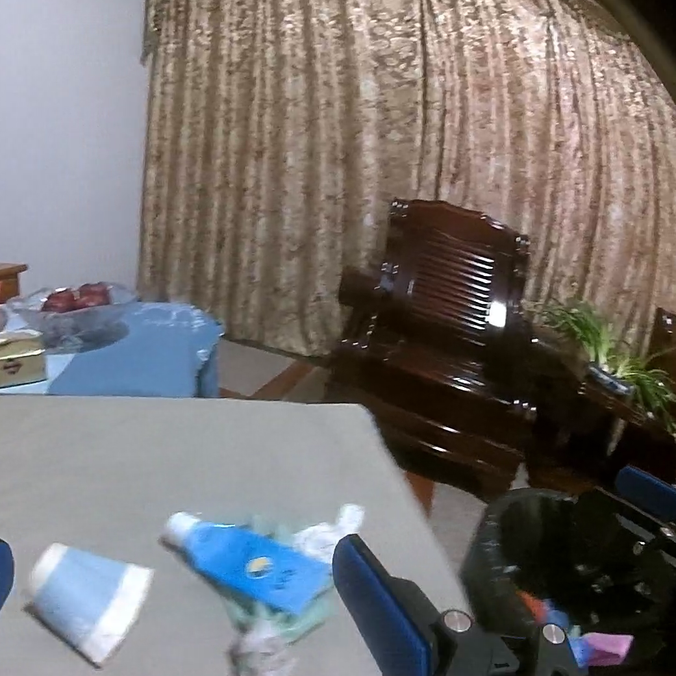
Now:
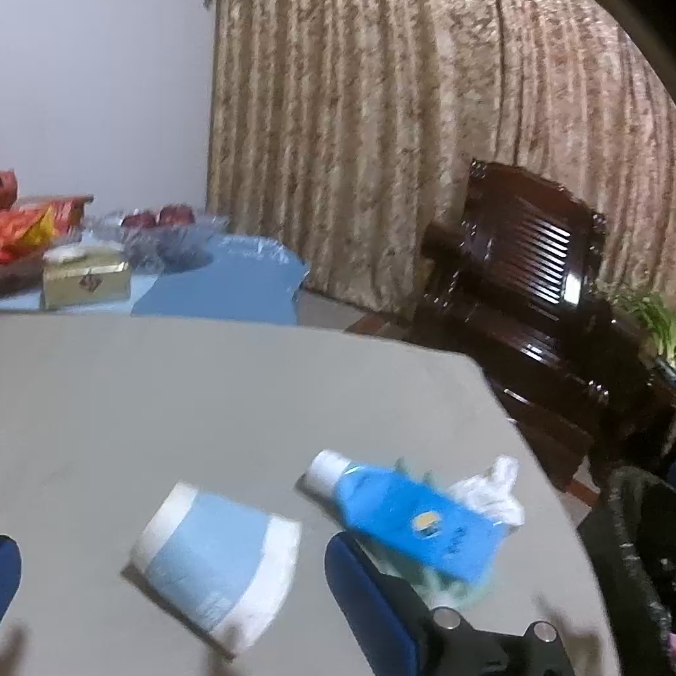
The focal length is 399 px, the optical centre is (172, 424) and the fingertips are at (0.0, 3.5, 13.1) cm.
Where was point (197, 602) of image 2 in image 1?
[68, 626]
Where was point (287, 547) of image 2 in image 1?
[140, 587]
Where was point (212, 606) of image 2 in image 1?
[78, 629]
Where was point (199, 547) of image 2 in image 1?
[69, 587]
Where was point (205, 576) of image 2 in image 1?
[72, 608]
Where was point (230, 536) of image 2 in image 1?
[92, 579]
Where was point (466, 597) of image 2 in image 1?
[292, 624]
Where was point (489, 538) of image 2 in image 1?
[315, 576]
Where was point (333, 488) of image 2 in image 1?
[183, 541]
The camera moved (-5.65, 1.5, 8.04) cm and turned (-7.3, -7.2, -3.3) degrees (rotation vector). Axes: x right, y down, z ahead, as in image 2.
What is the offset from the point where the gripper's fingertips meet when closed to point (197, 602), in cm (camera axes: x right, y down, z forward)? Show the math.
Match in image 1: (68, 626)
Lens distortion: too large to triangulate
Depth by eye ~ 17.3 cm
Right of the camera ~ 1.2 cm
Down from the camera ~ 8.3 cm
Offset = (right, down, depth) - fingertips = (1.2, 8.3, 17.3) - (0.0, 3.5, 13.1) = (1.2, 4.8, 4.2) cm
Between the fingers? no
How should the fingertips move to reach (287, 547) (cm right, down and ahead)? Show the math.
Match in image 1: (140, 587)
Lens distortion: too large to triangulate
Depth by eye ~ 19.5 cm
Right of the camera ~ 6.0 cm
Down from the camera ~ 6.4 cm
Offset = (right, down, depth) - fingertips = (6.0, 6.4, 19.5) - (0.0, 3.5, 13.1) = (6.0, 2.9, 6.4) cm
Between the fingers? no
